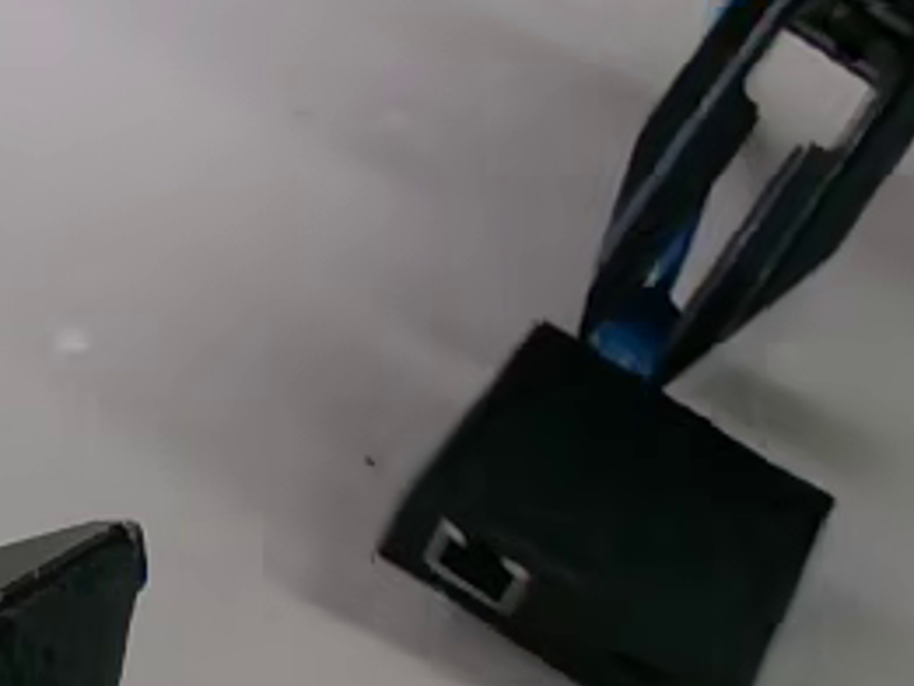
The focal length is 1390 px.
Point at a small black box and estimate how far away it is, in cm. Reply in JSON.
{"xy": [583, 516], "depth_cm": 20.3}
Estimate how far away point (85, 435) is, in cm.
21.5
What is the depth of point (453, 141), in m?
0.287
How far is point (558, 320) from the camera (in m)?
0.253
